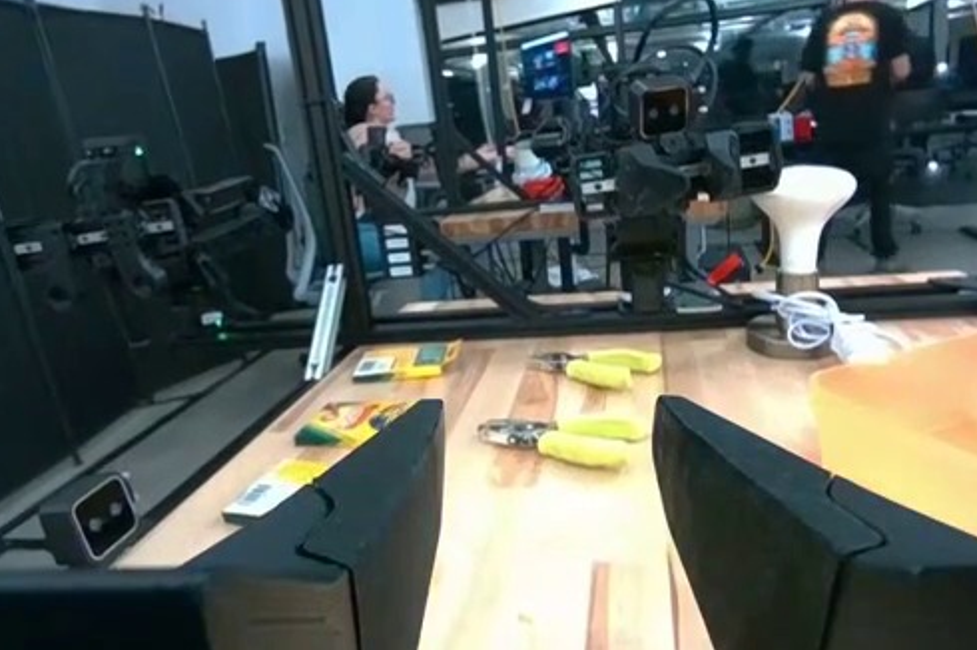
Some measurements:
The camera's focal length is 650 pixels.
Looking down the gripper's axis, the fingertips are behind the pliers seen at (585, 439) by 32.9 cm.
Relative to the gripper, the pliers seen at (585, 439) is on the right.
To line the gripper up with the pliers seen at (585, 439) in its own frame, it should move 5.3 cm to the right and 19.8 cm down.
